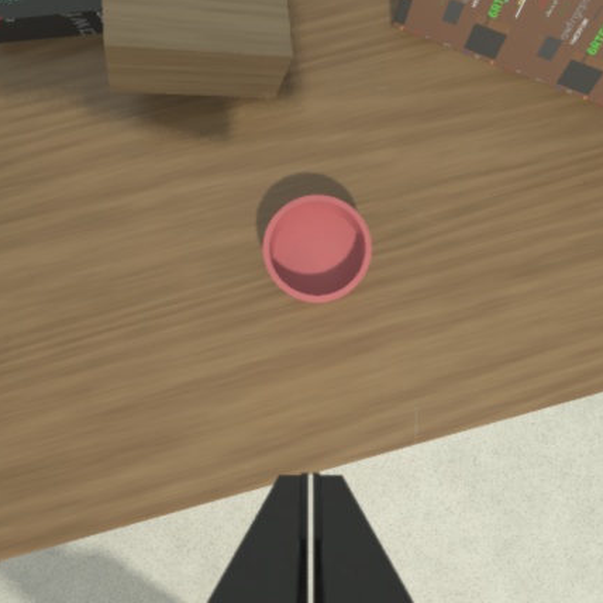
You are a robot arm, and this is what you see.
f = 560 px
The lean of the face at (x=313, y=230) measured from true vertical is 90 deg.
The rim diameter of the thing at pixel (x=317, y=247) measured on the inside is 0.048 metres.
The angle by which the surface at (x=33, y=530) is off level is 0 deg.
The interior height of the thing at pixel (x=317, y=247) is 0.015 metres.
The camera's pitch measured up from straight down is 6 deg.
